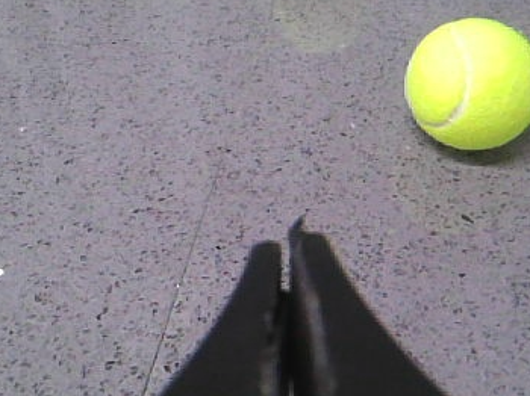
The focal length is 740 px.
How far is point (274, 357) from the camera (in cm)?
8.2
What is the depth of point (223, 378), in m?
0.076
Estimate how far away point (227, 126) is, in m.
0.399
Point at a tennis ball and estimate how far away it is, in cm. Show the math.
Position in the image: (474, 73)
Opposite edges: (473, 18), (473, 148)
Size in pixels = 148 − 18 = 130 px
Physical size ≈ 6.4 cm
Depth = focal length × physical size ÷ size in pixels = 740 × 6.4 ÷ 130 = 36.4 cm
